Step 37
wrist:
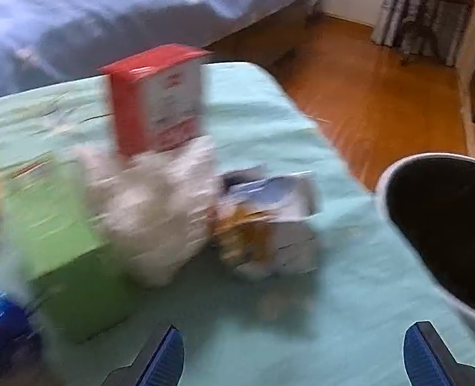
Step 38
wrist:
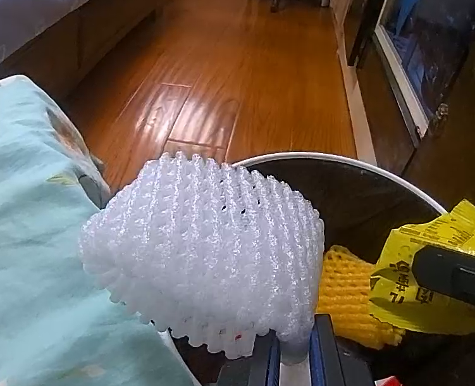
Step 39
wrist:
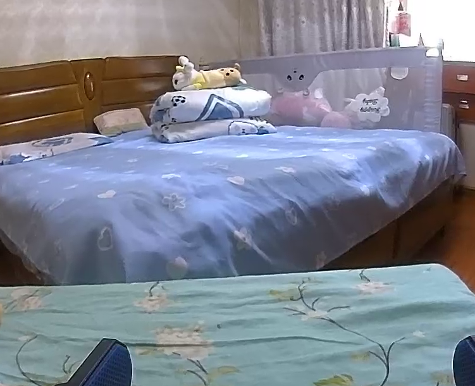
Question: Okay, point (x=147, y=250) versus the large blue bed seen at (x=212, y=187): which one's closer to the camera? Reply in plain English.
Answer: Looks like point (x=147, y=250).

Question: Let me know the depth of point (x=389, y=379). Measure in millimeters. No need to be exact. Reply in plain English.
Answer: It's roughly 284 millimeters from the lens.

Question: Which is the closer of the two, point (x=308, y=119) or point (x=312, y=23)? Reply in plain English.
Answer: point (x=308, y=119)

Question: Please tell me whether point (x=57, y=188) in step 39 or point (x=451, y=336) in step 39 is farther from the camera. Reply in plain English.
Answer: It would be point (x=57, y=188) in step 39.

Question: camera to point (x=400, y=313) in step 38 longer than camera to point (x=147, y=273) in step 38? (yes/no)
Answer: Yes

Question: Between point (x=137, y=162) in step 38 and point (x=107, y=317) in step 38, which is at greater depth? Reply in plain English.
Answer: Farther: point (x=137, y=162) in step 38

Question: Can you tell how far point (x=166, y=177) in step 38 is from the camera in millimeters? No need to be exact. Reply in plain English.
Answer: Approximately 128 millimeters.

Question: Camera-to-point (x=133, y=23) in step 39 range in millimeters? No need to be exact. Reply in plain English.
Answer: Somewhere near 2601 millimeters.

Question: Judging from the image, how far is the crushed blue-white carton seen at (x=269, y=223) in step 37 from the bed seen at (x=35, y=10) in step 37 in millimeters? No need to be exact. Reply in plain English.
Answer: Estimated: 573 millimeters.

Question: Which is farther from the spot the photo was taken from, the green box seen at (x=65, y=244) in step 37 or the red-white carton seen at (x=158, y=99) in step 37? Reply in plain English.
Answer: The red-white carton is more distant.

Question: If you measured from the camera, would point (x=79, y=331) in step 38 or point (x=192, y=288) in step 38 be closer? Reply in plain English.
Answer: The nearer one is point (x=192, y=288) in step 38.

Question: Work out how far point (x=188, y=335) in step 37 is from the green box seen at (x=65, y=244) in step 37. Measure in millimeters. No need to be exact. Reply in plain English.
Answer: approx 62 millimeters

